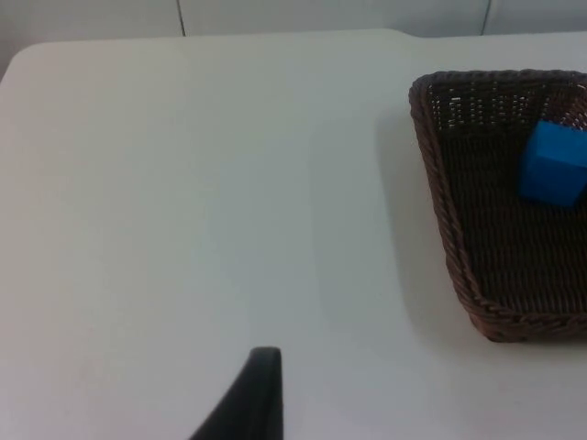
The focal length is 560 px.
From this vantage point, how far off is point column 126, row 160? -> Around 57.6 cm.
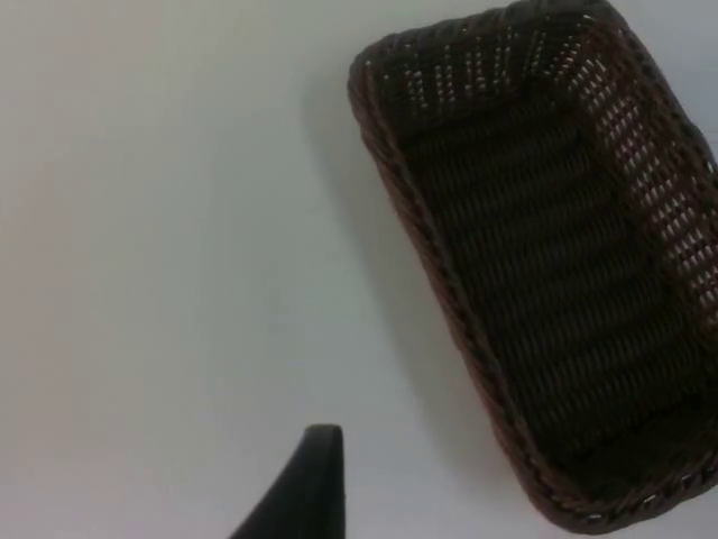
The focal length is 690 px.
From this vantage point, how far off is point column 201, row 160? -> Around 44.1 cm.
